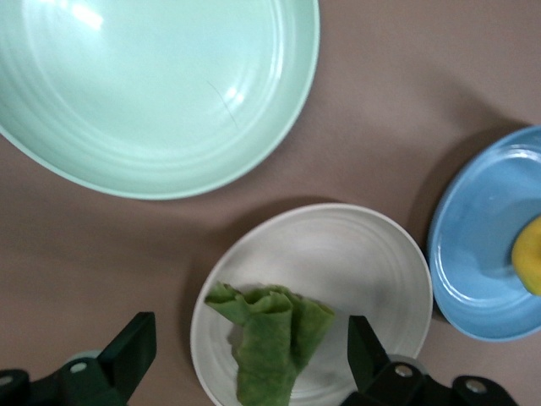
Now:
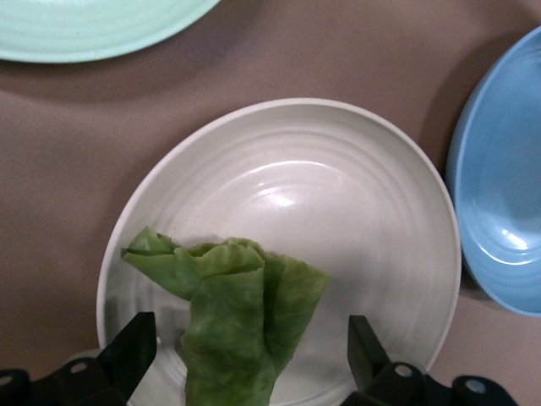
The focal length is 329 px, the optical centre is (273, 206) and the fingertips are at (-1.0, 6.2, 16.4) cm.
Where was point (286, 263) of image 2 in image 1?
[306, 305]
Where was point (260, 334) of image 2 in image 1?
[287, 351]
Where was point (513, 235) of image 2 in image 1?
[478, 280]
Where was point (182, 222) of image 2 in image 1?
[239, 275]
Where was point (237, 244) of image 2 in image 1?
[275, 292]
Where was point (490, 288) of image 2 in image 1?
[454, 321]
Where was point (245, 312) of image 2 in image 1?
[279, 336]
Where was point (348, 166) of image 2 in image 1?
[354, 235]
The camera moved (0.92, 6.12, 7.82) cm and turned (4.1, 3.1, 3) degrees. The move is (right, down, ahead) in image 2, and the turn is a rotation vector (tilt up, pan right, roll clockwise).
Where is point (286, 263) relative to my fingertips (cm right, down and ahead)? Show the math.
In image 1: (306, 305)
Lens distortion: small
With the camera's turn undone = (306, 305) rotated by (-4.1, -3.1, -3) degrees = (295, 329)
Disparity in y = 329 - 263 = 66 px
Pixels from centre = 329 - 206 = 123 px
Depth = (focal length × move down - pixels from centre × move ahead) / disparity = (329 × 6.12 - 123 × 7.82) / 66 = (2013.48 - 961.86) / 66 = 1051.62 / 66 = 15.9 cm
Right of the camera = (x - centre x) × depth / focal length = (286 - 273) × 15.9 / 329 = 0.6 cm
Down from the camera = (y - centre y) × depth / focal length = (263 - 206) × 15.9 / 329 = 2.8 cm
Offset = (right, down, depth) - fingertips = (0.6, 2.8, 15.9) - (-1.0, 6.2, 16.4) = (1.6, -3.4, -0.5) cm
Between the fingers? no
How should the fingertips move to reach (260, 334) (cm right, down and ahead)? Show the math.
In image 1: (287, 351)
Lens distortion: small
With the camera's turn undone = (287, 351) rotated by (-4.1, -3.1, -3) degrees = (278, 379)
Disparity in y = 379 - 334 = 45 px
Pixels from centre = 379 - 206 = 173 px
Depth = (focal length × move down - pixels from centre × move ahead) / disparity = (329 × 6.12 - 173 × 7.82) / 45 = (2013.48 - 1352.86) / 45 = 660.62 / 45 = 14.7 cm
Right of the camera = (x - centre x) × depth / focal length = (260 - 273) × 14.7 / 329 = -0.6 cm
Down from the camera = (y - centre y) × depth / focal length = (334 - 206) × 14.7 / 329 = 5.7 cm
Offset = (right, down, depth) - fingertips = (-0.6, 5.7, 14.7) - (-1.0, 6.2, 16.4) = (0.4, -0.5, -1.7) cm
Between the fingers? yes
